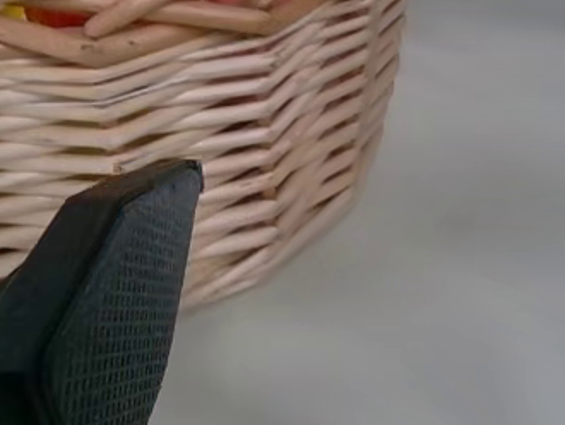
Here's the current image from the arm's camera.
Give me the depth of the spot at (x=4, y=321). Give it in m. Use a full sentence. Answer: The camera sees the spot at (x=4, y=321) at a depth of 0.067 m.
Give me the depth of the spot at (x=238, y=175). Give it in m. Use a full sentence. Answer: The camera sees the spot at (x=238, y=175) at a depth of 0.169 m.
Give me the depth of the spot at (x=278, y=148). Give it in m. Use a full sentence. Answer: The camera sees the spot at (x=278, y=148) at a depth of 0.164 m.
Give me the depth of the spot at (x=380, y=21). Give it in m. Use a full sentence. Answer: The camera sees the spot at (x=380, y=21) at a depth of 0.178 m.
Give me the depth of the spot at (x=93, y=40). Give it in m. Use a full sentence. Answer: The camera sees the spot at (x=93, y=40) at a depth of 0.121 m.
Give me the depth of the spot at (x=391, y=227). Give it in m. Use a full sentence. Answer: The camera sees the spot at (x=391, y=227) at a depth of 0.215 m.
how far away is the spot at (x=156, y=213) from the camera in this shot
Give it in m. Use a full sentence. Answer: The scene depth at the spot at (x=156, y=213) is 0.088 m.
